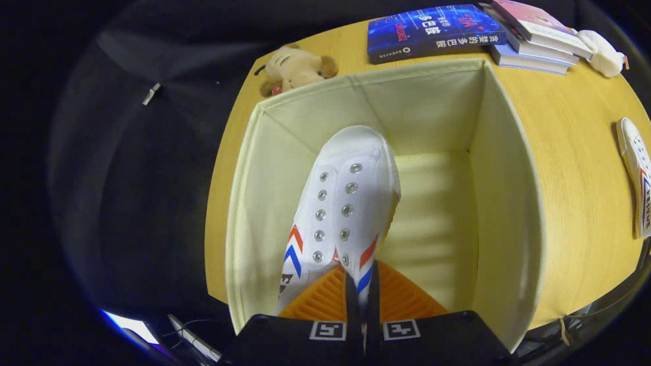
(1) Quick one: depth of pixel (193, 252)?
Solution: 700 mm
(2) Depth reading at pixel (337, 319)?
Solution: 79 mm
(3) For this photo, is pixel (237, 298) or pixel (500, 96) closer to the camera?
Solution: Pixel (500, 96)
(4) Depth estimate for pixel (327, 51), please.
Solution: 446 mm
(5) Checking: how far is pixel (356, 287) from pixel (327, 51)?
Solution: 553 mm
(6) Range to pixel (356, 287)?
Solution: 110 mm
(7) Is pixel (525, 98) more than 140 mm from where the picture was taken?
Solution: Yep
